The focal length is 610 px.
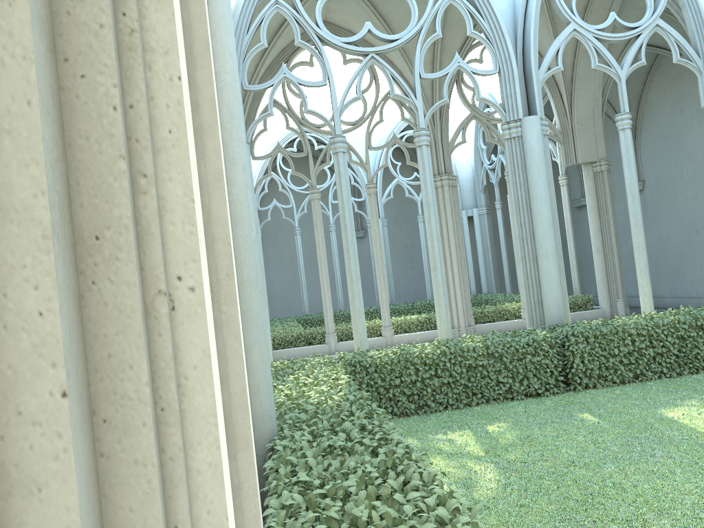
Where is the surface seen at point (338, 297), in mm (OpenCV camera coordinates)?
(-486, 1208, 22087)

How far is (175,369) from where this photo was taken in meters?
0.42

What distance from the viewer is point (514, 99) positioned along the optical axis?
9.29m

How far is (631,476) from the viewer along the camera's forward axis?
494 centimetres

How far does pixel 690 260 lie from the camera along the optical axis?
17.8 meters

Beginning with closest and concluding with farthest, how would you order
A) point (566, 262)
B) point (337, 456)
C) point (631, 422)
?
point (337, 456), point (631, 422), point (566, 262)

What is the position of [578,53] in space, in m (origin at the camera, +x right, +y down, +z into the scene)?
(5.15, -4.78, 13.86)

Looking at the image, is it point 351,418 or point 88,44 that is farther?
point 351,418

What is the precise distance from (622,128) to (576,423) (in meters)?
5.26

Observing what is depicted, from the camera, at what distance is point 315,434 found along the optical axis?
13.7ft

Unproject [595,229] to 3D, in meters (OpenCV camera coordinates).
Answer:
(5.75, -0.82, 14.41)

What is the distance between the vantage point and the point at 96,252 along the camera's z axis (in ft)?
1.31

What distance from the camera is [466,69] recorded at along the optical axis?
931 centimetres

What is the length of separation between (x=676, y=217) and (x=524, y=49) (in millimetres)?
11242

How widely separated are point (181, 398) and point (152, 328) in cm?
5

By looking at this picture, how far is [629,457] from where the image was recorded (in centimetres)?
537

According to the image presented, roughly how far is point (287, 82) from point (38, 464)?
1400cm

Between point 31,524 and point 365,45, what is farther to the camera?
point 365,45

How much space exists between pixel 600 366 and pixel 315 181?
7.50m

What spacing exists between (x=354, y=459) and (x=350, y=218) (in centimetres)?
582

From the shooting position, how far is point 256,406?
13.4 ft

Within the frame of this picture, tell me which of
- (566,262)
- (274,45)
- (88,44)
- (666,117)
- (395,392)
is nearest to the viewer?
(88,44)

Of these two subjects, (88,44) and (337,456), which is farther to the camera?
(337,456)
